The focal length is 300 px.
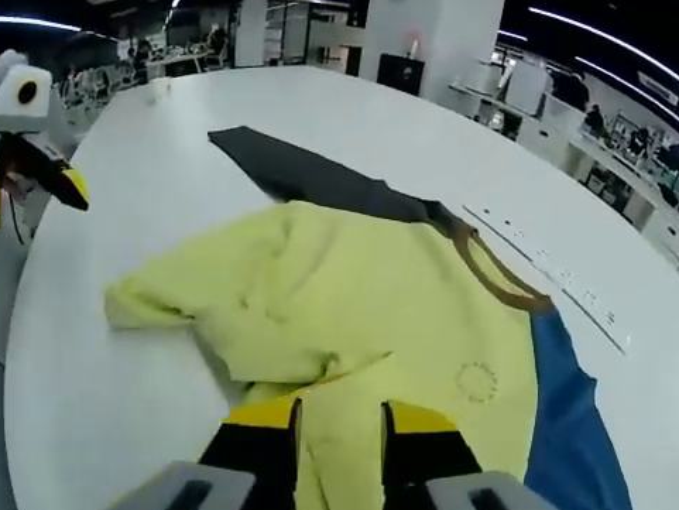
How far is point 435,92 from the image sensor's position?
7.524 feet

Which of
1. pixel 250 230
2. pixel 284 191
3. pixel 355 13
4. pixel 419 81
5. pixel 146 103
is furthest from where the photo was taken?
pixel 355 13

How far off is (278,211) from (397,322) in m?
0.171

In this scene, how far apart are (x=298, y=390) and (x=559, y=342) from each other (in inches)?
9.40

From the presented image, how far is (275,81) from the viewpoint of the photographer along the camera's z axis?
39.72 inches

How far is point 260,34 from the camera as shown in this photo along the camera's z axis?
4.710m

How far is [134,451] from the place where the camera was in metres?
0.119

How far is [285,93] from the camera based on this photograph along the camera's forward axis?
2.646 ft

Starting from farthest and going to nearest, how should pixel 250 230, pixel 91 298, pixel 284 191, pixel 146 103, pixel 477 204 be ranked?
pixel 146 103
pixel 477 204
pixel 284 191
pixel 250 230
pixel 91 298

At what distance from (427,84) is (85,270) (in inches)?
105.91

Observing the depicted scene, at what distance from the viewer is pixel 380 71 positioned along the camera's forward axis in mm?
2338

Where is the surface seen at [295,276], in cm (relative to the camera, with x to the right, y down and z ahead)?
(-3.5, 1.7, 24.0)

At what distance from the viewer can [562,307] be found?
0.854 feet

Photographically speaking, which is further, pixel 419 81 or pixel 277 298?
pixel 419 81

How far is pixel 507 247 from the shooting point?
32.7cm

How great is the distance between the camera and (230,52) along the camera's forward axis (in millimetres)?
4719

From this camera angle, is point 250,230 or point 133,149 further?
point 133,149

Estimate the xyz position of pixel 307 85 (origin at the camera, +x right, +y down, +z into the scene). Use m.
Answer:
(-0.115, -0.613, 0.950)

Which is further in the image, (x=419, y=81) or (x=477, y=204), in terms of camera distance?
(x=419, y=81)

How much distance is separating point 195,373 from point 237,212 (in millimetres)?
188

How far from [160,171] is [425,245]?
376mm

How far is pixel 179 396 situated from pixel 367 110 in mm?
766

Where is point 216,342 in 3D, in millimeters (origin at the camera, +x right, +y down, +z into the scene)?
(-78, 55, 173)
